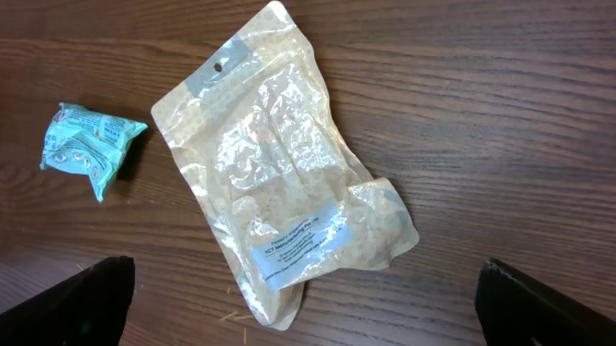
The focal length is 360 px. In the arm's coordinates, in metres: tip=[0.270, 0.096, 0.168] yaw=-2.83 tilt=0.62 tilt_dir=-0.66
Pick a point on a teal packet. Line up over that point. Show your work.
Teal packet: at (89, 136)
Where the gripper would land: (387, 215)
Error right in the image ≈ -0.293 m
Error up in the image ≈ 0.061 m
Image right, in the arm's axes = (cos(yaw), sin(yaw)) = (cos(-2.83), sin(-2.83)) = (-0.952, -0.307)
Image up, in the arm's axes = (-sin(yaw), cos(yaw)) = (0.307, -0.952)
Move = error right × image right + error up × image up = -0.293 × (-0.952, -0.307) + 0.061 × (0.307, -0.952) = (0.298, 0.032) m
Target = tip + move = (0.270, 0.096) + (0.298, 0.032) = (0.568, 0.128) m
Distance to move = √(0.298² + 0.032²) = 0.300 m
Already lined up (within 0.02 m)? 0.300 ≥ 0.02, so no
